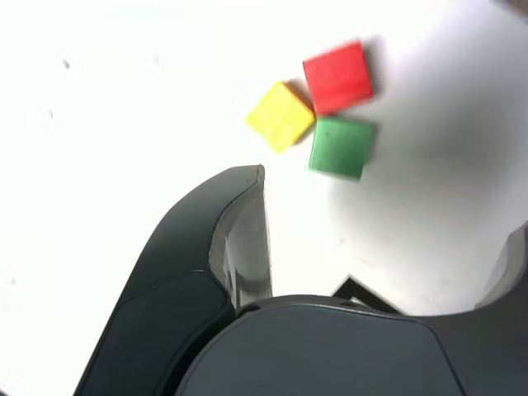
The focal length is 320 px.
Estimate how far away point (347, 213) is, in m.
0.285
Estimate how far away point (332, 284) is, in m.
0.312
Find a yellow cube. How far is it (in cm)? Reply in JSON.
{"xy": [281, 117], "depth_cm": 24.5}
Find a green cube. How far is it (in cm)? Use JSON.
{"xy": [341, 140], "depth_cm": 23.5}
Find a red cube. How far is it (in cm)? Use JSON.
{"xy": [338, 78], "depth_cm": 21.8}
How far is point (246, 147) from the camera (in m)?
0.291
